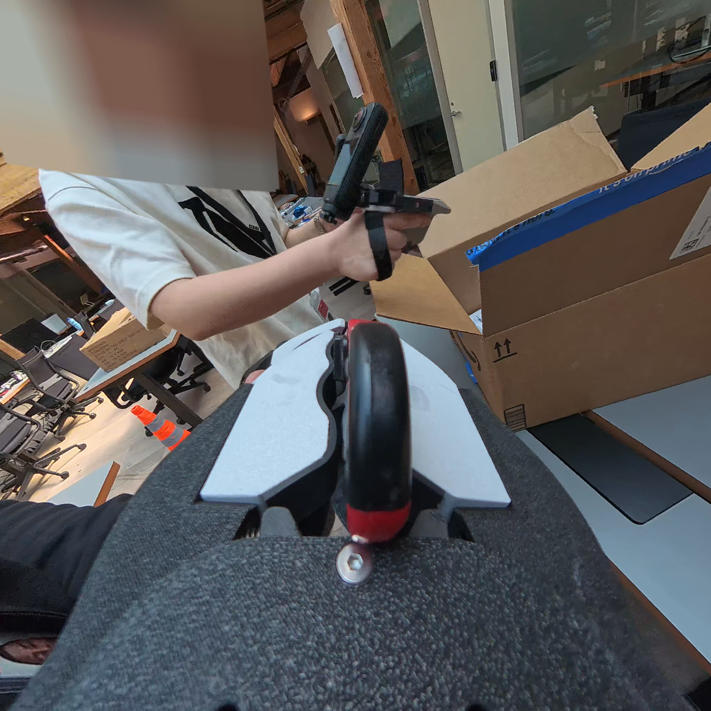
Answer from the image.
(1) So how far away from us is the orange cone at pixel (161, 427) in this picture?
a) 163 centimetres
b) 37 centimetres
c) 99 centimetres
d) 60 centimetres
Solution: a)
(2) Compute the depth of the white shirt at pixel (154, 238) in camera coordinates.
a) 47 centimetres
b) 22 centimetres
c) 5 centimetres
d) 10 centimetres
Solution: a)
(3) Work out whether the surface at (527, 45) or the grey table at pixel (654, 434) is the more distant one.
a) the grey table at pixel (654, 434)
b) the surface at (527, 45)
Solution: b)
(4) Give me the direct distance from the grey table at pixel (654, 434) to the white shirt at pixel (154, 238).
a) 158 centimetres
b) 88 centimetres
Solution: b)
